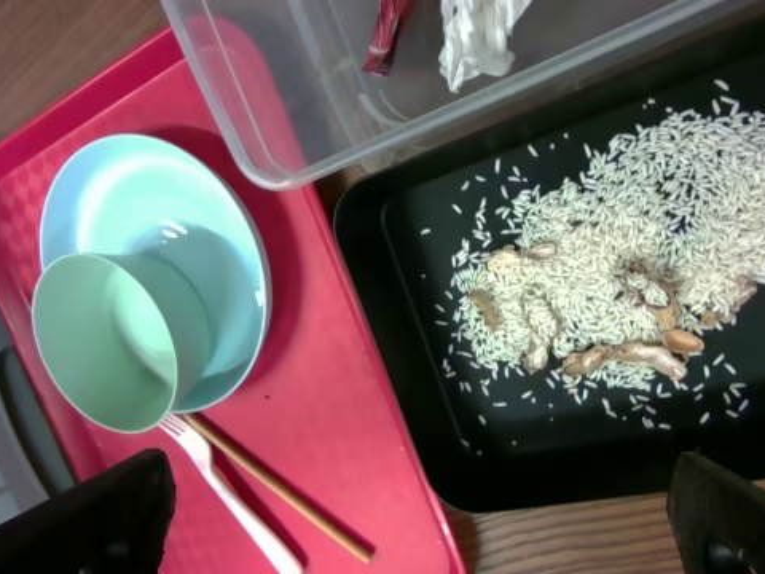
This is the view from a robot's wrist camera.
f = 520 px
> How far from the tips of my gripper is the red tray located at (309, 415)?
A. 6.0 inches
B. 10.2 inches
B
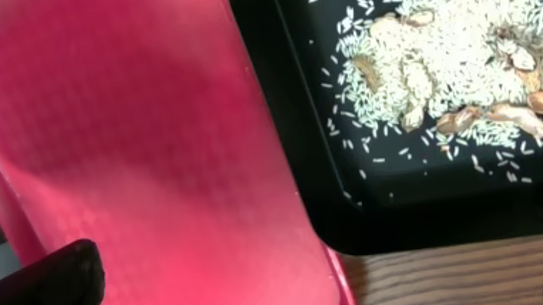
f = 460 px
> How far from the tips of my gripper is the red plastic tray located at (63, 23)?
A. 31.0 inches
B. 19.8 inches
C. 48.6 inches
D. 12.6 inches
D
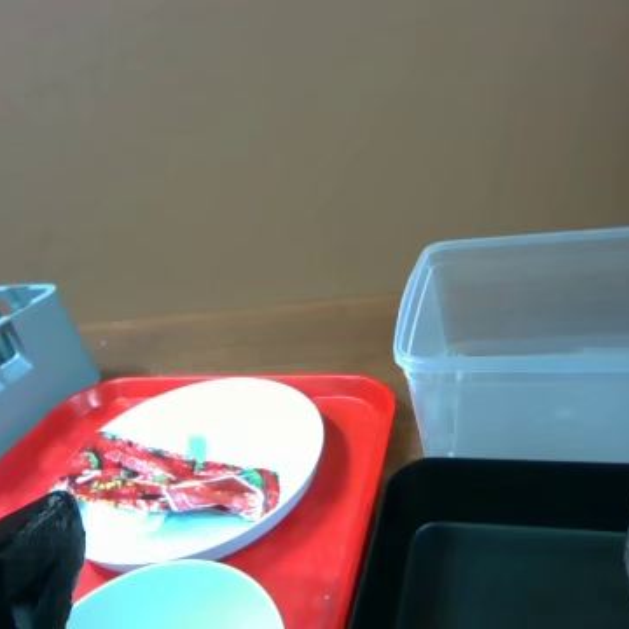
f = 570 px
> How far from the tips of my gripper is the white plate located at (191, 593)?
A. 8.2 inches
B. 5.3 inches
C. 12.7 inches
A
